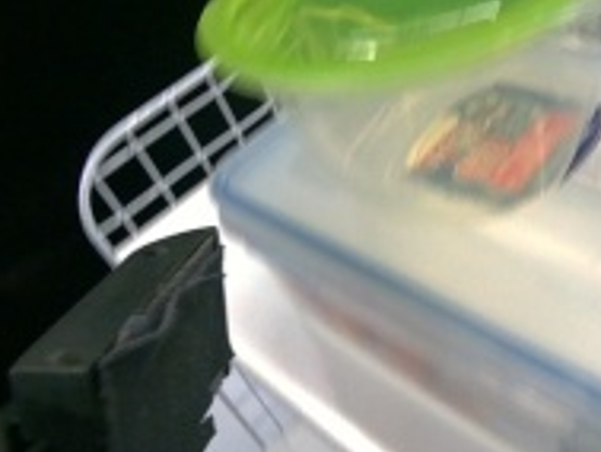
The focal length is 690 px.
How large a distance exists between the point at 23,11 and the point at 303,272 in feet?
3.59

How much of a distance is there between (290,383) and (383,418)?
1.66 inches

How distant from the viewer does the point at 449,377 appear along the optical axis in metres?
0.20

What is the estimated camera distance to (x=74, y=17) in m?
1.21

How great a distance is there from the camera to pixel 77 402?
71 millimetres

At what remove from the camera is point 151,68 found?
1301 millimetres

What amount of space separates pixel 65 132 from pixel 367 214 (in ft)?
3.80

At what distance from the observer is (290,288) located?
25.6 cm

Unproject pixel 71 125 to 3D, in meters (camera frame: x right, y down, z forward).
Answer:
(-0.387, -0.173, 1.277)

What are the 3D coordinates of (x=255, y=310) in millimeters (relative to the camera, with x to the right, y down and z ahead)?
(-17, 35, 296)

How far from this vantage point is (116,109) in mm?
1298

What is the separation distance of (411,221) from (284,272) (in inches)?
2.26

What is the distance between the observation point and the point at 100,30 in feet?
4.05

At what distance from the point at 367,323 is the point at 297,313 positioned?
7.1cm

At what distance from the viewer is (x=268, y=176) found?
240 mm

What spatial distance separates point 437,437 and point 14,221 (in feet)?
3.94

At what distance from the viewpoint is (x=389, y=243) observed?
0.20m

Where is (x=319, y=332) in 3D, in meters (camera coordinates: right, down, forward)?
(0.008, 0.041, 0.269)
